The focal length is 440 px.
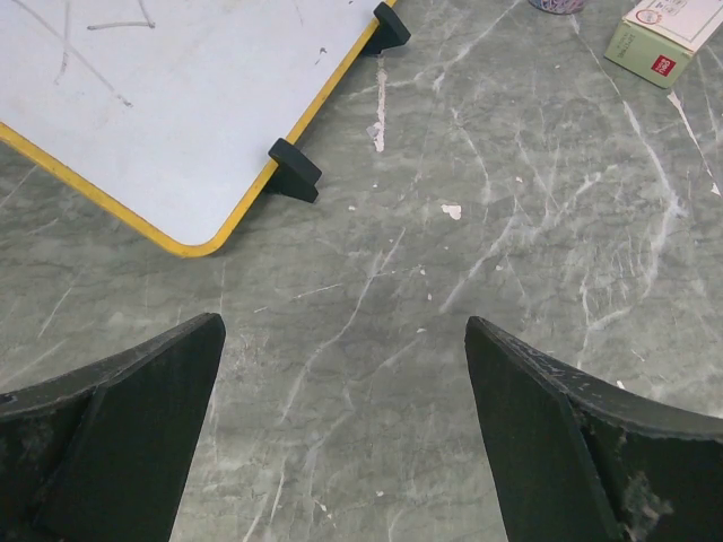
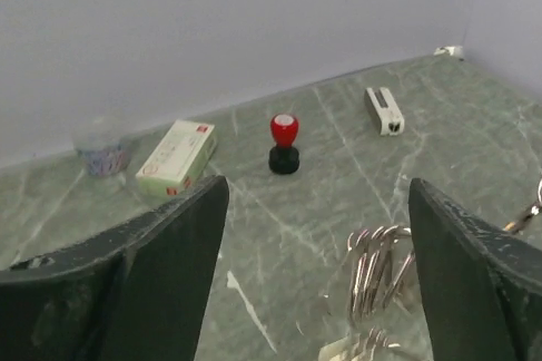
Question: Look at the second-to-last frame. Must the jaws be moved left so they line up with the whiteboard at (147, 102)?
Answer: yes

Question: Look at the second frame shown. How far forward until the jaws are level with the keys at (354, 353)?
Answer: about 0.8 inches

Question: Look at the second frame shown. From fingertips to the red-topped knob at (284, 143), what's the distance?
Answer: about 15.9 inches

